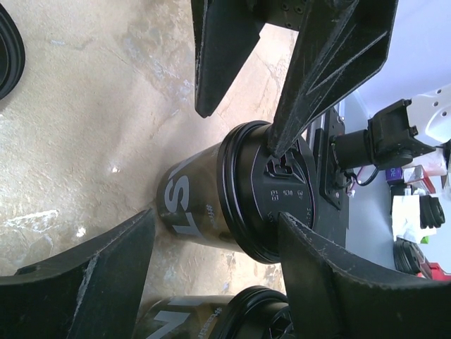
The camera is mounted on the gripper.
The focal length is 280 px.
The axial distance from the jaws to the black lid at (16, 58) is 6.6 cm.
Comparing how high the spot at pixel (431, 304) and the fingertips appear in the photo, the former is lower.
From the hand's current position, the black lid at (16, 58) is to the left.
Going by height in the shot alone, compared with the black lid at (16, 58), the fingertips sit lower.
